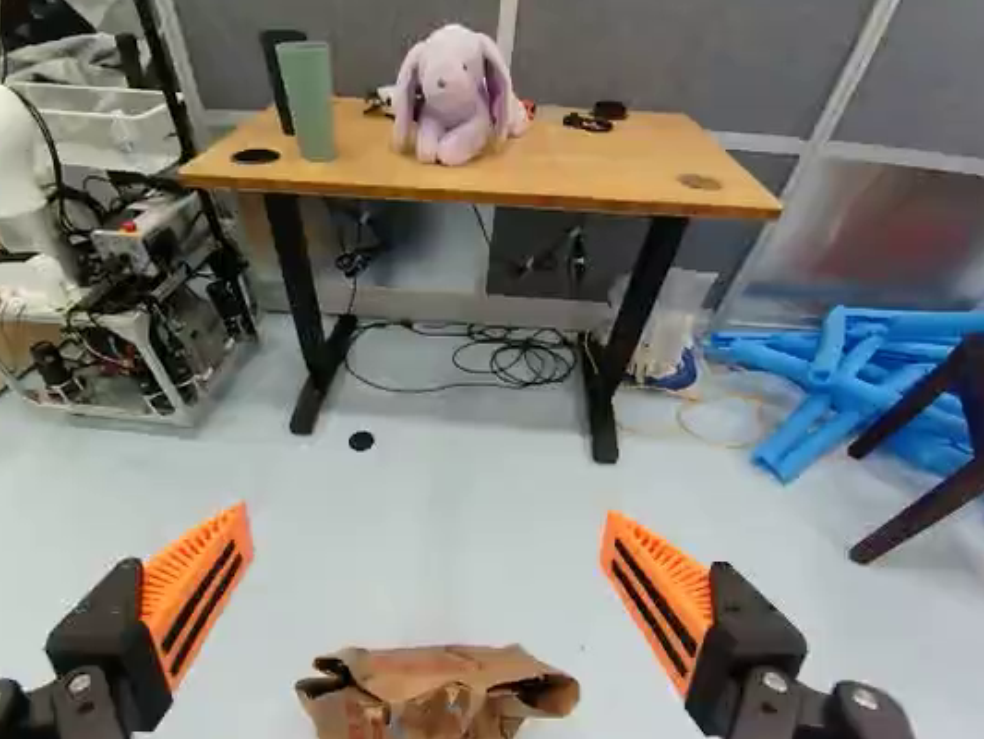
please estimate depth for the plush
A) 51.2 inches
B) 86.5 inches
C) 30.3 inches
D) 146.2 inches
C
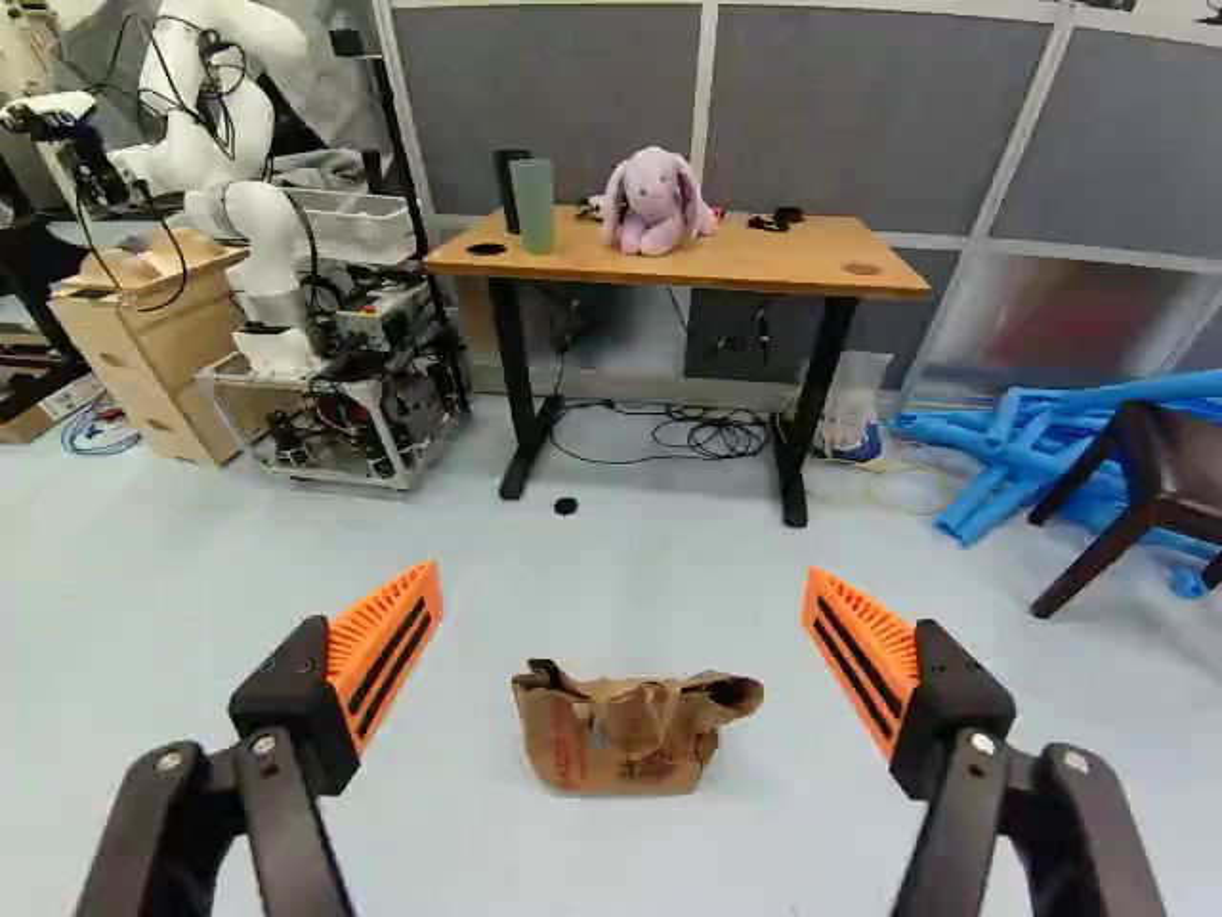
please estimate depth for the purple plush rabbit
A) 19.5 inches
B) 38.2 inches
B
